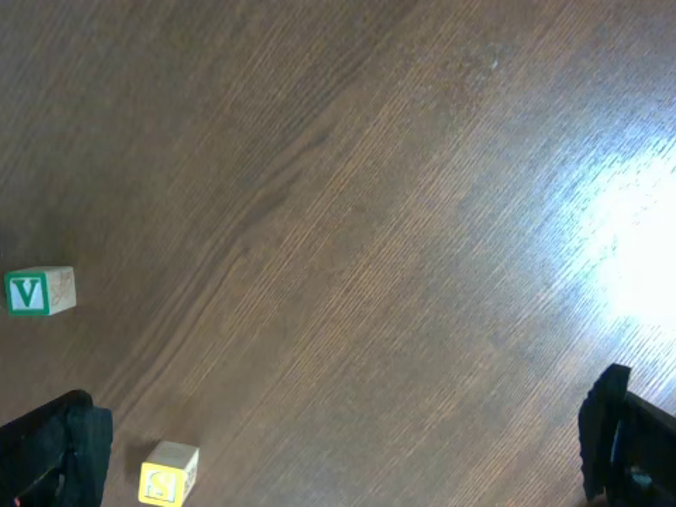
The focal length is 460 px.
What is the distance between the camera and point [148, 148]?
0.313 m

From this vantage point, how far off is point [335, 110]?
0.305 m

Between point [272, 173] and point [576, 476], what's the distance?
0.302 m

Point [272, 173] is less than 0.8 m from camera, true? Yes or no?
yes

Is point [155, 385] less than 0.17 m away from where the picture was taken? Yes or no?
no

